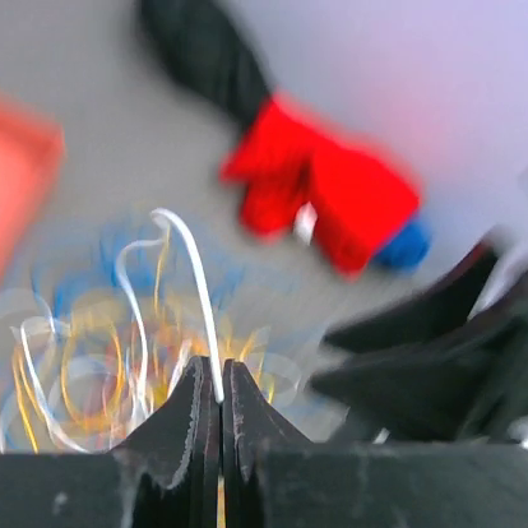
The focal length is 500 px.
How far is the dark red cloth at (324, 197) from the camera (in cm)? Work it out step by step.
Physical span ≈ 22.4 cm
Edge pixels: (239, 148), (392, 237)
Span in the image = sqrt((392 - 239)^2 + (237 - 148)^2) = 177 px
Depth = focal length * physical span / span in the image = 500 * 22.4 / 177 = 63.3 cm
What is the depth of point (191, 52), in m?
0.604
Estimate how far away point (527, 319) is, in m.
0.225
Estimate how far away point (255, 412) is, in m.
0.097
